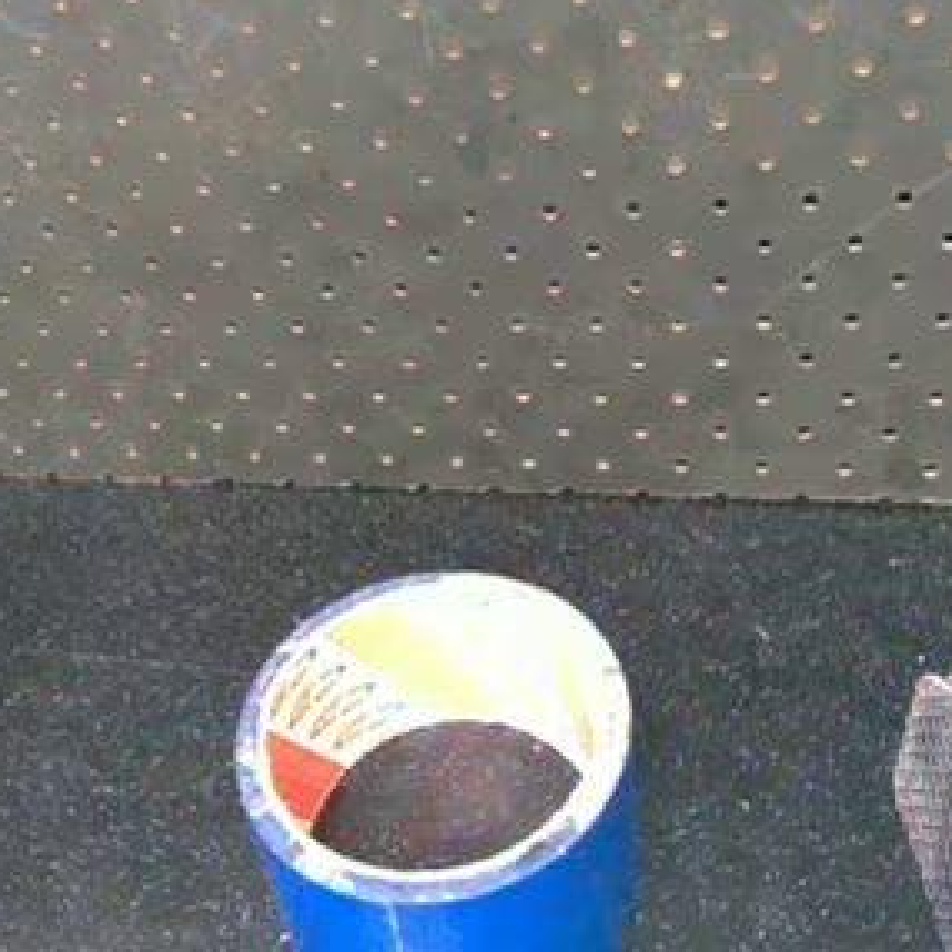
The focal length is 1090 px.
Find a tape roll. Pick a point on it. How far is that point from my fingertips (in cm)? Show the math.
Where the fingertips would meet: pixel (407, 698), depth ≈ 9.9 cm
Tape roll: pixel (434, 720), depth ≈ 29.4 cm
Ahead = object depth - fingertip depth = 29.4 - 9.9 = 19.5 cm
Right of the fingertips ≈ 0.8 cm
Down from the fingertips ≈ 6.6 cm
Total distance = sqrt(ahead^2 + right^2 + down^2) = sqrt(19.5^2 + 0.8^2 + 6.6^2) = 20.6 cm
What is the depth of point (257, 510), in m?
0.406
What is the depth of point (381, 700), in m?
0.284
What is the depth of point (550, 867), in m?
0.205
